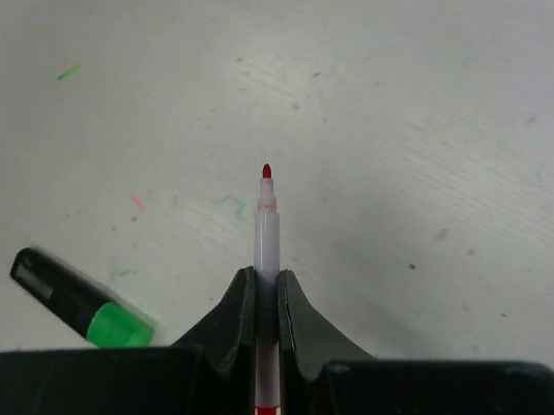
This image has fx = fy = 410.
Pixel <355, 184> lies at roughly 8.1 inches from the camera.
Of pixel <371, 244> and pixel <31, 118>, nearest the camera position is pixel <371, 244>.
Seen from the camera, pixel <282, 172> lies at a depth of 8.5 inches.
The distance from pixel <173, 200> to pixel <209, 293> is 2.2 inches.
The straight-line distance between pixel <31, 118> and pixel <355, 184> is 8.5 inches.
